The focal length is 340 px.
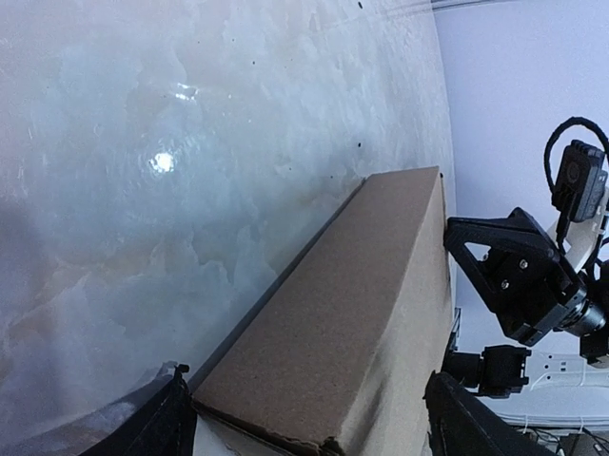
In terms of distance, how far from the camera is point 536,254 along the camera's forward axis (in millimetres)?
194

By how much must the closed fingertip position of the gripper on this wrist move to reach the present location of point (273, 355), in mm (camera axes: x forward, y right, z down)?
(10, -12, -9)

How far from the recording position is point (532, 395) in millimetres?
609

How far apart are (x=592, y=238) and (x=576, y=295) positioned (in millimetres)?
44

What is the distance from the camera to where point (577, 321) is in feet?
0.73

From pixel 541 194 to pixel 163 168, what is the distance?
72.9 centimetres

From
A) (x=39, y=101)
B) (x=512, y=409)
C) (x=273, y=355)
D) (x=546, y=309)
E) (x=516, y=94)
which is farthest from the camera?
(x=512, y=409)

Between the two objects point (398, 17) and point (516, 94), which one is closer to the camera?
point (398, 17)

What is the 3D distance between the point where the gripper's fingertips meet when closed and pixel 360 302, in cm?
3.8

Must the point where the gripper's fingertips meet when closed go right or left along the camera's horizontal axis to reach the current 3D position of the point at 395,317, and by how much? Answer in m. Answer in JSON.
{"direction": "right", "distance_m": 0.030}

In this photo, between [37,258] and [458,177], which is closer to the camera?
[37,258]

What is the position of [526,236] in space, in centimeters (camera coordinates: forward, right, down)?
(20.1, 15.5, 0.5)

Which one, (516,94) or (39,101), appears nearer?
(39,101)

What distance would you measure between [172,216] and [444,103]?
1.991 ft

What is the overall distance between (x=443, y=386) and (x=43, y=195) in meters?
0.12

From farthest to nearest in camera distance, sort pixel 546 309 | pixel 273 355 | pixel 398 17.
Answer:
pixel 398 17
pixel 546 309
pixel 273 355

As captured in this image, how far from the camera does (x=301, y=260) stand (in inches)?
6.24

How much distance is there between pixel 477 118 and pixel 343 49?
576 millimetres

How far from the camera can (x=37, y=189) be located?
63 mm

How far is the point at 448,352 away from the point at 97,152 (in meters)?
0.59

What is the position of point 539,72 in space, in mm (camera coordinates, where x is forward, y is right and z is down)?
(553, 509, -340)

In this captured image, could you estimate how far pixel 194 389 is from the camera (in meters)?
0.10

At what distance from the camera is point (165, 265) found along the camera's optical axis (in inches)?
3.79

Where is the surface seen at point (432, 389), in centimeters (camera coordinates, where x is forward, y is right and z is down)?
(9.0, 3.9, 4.9)

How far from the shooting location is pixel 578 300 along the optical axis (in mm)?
184

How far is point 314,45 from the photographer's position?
0.17 metres

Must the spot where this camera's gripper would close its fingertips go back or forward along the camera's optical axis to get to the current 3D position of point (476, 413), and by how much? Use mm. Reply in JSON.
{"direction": "back", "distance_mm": 28}
